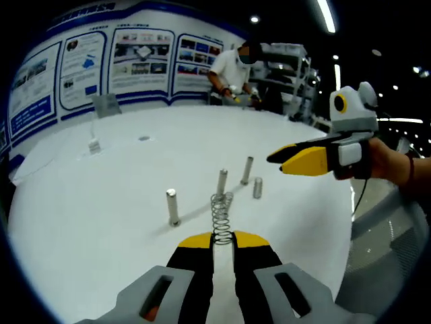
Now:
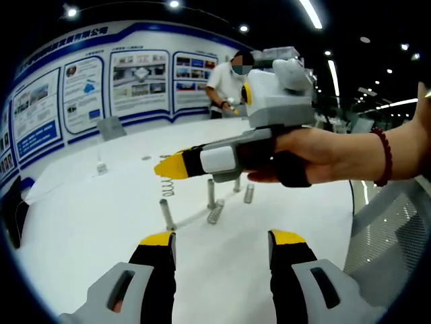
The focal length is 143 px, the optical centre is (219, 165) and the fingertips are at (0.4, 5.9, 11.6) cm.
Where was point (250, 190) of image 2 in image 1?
[259, 184]
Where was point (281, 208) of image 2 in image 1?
[290, 206]
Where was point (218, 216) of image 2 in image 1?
[227, 211]
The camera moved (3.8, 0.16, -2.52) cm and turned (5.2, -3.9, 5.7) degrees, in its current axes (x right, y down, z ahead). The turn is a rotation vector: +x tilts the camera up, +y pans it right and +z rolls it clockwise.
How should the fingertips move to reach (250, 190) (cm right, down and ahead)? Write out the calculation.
Same point in image 1: (259, 184)
Lens distortion: small
Corrected for the turn = (259, 184) rotated by (-5.2, 3.9, -5.7) degrees = (273, 193)
Shift in x = 273 - 250 = 23 px
Pixels from centre = 273 - 219 = 54 px
Depth = (focal length * move right - pixels from centre * move ahead) / shift = (143 * 3.8 - 54 * (-2.52)) / 23 = (543.4 - (-136.08)) / 23 = 679.48 / 23 = 29.5 cm
Right of the camera: about 6.8 cm
Down from the camera: about 5.3 cm
Offset = (right, down, depth) - fingertips = (6.8, 5.3, 29.5) - (0.4, 5.9, 11.6) = (6.4, -0.6, 17.9) cm
Between the fingers? no
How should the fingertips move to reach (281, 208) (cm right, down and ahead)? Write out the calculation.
Same point in image 1: (290, 206)
Lens distortion: too large to triangulate
Depth: about 25.1 cm
Right of the camera: about 12.3 cm
Down from the camera: about 8.3 cm
Offset = (right, down, depth) - fingertips = (12.3, 8.3, 25.1) - (0.4, 5.9, 11.6) = (11.9, 2.4, 13.5) cm
Between the fingers? no
